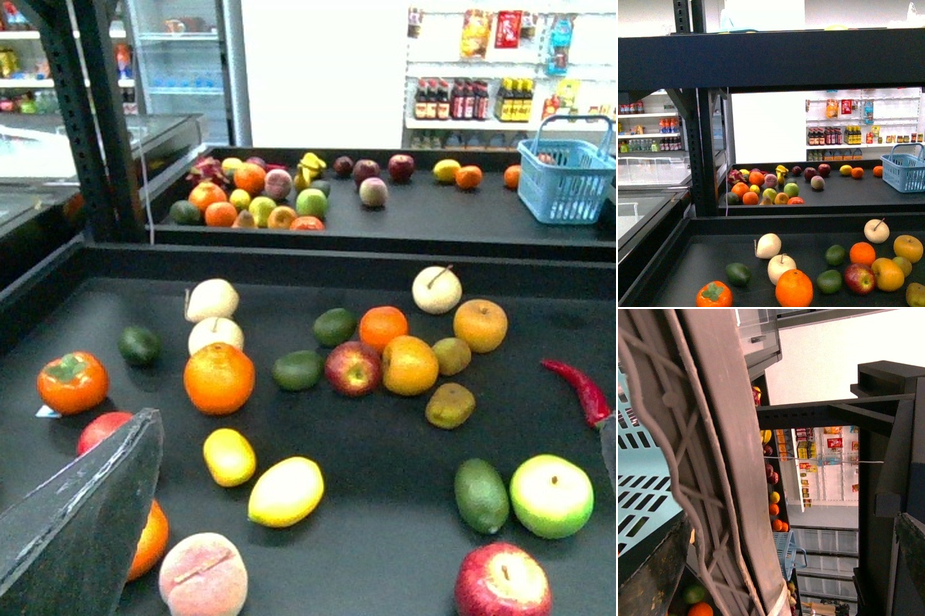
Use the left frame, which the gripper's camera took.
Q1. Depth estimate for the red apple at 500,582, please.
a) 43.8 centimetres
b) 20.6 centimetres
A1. a) 43.8 centimetres

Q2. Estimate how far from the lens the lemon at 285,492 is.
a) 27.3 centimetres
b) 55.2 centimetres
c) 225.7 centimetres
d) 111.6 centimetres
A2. b) 55.2 centimetres

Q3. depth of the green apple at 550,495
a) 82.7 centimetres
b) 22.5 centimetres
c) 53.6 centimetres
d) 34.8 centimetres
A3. c) 53.6 centimetres

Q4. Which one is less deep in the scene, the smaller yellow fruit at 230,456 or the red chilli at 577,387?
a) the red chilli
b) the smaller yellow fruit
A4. b) the smaller yellow fruit

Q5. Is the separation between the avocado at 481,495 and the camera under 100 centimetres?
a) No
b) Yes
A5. b) Yes

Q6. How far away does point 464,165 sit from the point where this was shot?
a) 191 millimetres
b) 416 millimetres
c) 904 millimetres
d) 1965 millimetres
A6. d) 1965 millimetres

